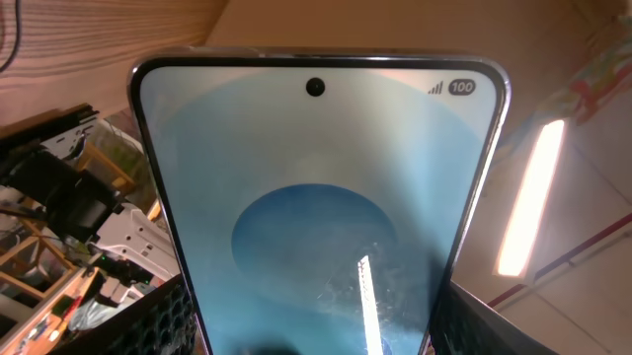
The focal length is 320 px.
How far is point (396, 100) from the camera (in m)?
0.062
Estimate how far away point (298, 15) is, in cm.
78.0
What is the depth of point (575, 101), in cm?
168.2
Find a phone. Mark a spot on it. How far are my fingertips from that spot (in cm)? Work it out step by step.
Where the fingertips would meet: at (313, 291), depth ≈ 9.5 cm
Phone: at (319, 152), depth ≈ 6.8 cm
Ahead = object depth - fingertip depth = 6.8 - 9.5 = -2.7 cm
Right of the fingertips ≈ 0.2 cm
Down from the fingertips ≈ -3.9 cm
Distance = √(ahead² + right² + down²) = √((-2.7)² + 0.2² + (-3.9)²) = 4.7 cm
